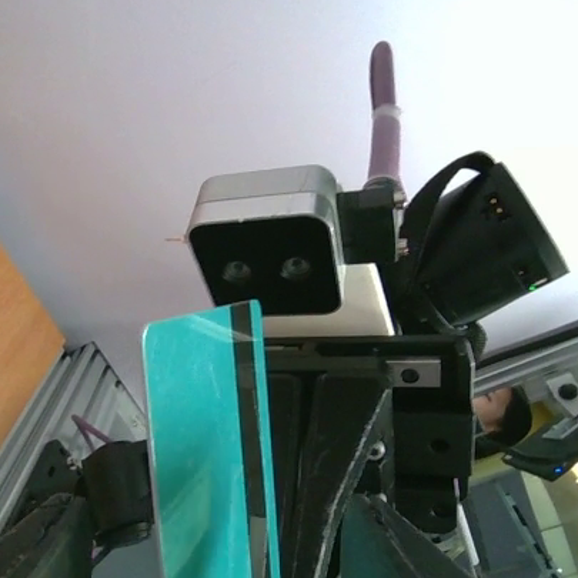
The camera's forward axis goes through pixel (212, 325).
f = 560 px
Q: What move, in cm along the camera axes (x right, y down, z forward), would bring the gripper's fingertips exactly to the teal VIP card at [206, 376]?
A: (-0.2, -2.5, 0.0)
